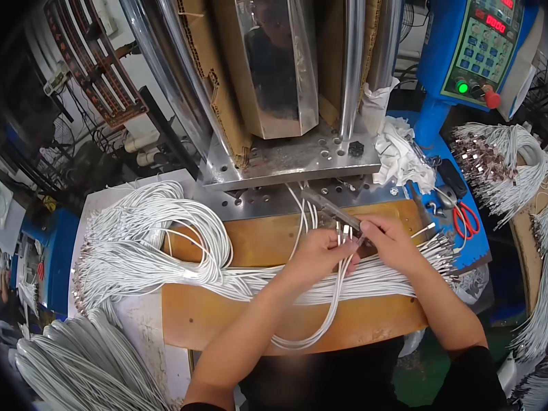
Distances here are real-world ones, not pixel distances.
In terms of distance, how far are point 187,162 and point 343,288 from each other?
1.328 feet

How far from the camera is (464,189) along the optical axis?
338 millimetres

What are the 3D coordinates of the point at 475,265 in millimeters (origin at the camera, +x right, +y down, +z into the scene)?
(419, 127, 274)

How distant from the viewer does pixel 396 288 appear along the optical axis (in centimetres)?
29.4

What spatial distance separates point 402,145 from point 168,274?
1.790ft

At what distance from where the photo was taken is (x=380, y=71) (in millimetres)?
259

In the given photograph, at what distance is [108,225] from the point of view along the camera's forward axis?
0.469m

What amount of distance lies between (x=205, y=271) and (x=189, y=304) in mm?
95

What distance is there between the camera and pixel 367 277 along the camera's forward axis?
312mm

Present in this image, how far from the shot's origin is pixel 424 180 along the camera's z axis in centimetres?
36.8

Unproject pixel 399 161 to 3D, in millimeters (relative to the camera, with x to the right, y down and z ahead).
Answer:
(269, -97, 391)

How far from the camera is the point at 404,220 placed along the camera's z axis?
0.359 metres

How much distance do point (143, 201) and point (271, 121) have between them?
40.3 centimetres

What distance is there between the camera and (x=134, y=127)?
99.6cm

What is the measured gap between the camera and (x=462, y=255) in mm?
282

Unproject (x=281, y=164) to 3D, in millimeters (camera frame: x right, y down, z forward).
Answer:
(11, -61, 312)
